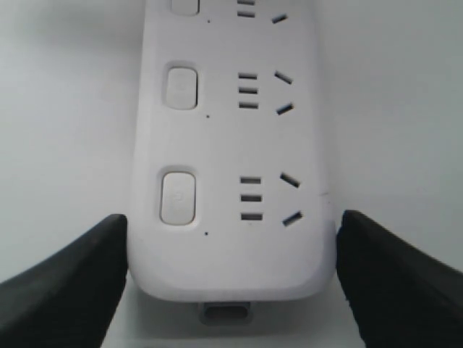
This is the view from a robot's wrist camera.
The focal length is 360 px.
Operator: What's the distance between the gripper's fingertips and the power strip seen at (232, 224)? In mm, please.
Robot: 10mm
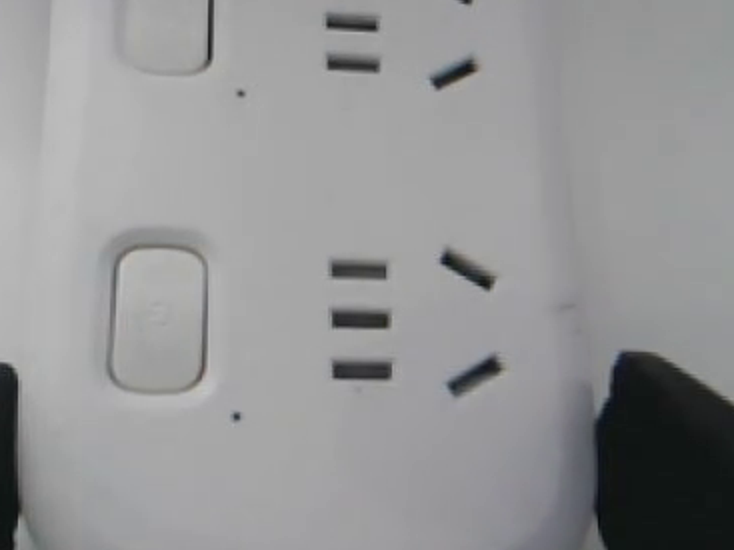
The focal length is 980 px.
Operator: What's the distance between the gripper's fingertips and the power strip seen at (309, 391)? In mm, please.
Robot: 10mm
